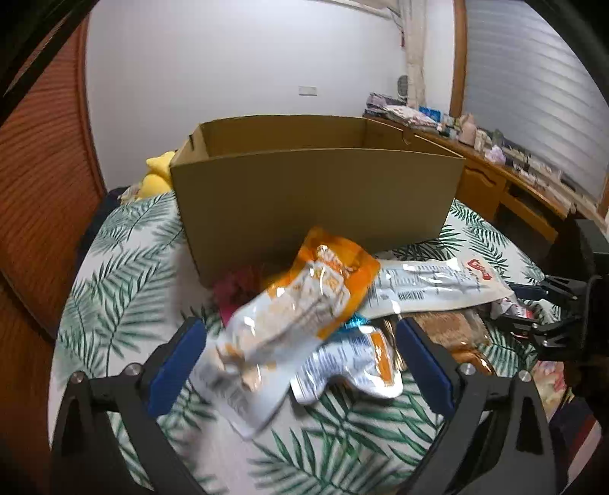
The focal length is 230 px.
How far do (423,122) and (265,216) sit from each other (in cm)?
186.1

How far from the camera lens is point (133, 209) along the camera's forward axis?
338 mm

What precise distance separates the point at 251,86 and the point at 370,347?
2.036 m

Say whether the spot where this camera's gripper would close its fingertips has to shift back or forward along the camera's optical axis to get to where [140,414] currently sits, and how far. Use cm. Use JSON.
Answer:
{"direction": "back", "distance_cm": 8.9}

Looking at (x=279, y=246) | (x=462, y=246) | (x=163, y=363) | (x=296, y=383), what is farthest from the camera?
(x=462, y=246)

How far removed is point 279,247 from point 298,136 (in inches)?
9.85

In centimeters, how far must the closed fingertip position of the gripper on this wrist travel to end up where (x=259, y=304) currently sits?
4.3

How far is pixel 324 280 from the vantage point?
0.544 feet

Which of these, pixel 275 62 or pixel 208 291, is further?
pixel 275 62

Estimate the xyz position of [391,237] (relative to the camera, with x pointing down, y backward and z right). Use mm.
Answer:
(-18, -258, 103)

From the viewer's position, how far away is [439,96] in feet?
4.733

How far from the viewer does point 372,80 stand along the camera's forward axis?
5.828ft

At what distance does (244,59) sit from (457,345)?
210.0 cm

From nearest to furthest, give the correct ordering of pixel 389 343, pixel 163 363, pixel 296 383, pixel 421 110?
pixel 163 363
pixel 296 383
pixel 389 343
pixel 421 110

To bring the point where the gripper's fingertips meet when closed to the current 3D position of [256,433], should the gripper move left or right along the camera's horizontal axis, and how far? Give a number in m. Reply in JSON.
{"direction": "left", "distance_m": 0.030}

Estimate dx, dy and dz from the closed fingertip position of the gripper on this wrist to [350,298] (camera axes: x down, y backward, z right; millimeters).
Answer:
(-1, -39, 36)

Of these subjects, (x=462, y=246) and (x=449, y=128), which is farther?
(x=449, y=128)

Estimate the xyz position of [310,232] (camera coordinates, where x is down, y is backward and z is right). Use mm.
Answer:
(-17, -197, 6)

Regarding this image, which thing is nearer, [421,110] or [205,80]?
[205,80]

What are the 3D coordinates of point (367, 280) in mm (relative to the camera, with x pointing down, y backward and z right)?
(22, -181, 51)

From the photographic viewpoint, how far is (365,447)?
0.109m

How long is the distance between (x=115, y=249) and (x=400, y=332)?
0.346m

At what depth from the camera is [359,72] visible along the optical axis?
5.554ft

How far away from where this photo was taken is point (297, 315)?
0.153 metres

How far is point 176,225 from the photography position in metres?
0.299

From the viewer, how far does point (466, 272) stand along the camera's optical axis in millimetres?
199

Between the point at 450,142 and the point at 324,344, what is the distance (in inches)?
68.11
